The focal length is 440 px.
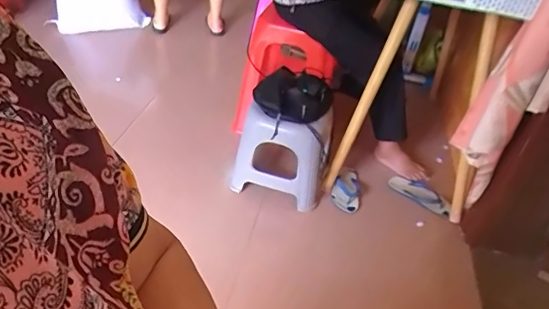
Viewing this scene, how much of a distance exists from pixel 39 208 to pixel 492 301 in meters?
1.625

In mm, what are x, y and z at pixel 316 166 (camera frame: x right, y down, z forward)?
(138, 41, 1438)

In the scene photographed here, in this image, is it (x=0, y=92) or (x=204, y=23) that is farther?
(x=204, y=23)

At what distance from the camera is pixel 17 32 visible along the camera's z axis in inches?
8.68

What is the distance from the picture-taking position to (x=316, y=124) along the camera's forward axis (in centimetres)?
137.6

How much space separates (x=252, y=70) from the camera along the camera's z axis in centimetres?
157.3

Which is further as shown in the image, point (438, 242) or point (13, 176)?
point (438, 242)

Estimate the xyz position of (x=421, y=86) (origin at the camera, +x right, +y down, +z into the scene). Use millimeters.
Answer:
(824, -379, 2444)

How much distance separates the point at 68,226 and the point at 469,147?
1.199m

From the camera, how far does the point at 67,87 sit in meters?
0.236

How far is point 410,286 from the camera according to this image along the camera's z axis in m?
1.467

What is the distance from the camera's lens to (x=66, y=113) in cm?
23.8

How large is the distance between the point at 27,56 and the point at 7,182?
6.7 centimetres

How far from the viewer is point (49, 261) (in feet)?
0.648

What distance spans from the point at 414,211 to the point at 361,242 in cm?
22.4

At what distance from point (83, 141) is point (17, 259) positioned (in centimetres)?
7.7

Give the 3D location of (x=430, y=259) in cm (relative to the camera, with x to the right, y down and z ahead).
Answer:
(53.3, 35.8, 148.7)

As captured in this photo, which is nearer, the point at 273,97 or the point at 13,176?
the point at 13,176

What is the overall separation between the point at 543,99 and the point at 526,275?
24.23 inches

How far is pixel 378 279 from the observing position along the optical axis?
1528 millimetres

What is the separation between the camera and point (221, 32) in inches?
93.67

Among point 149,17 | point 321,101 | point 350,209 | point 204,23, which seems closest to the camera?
point 321,101

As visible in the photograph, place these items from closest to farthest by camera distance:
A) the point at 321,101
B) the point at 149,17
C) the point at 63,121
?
the point at 63,121
the point at 321,101
the point at 149,17
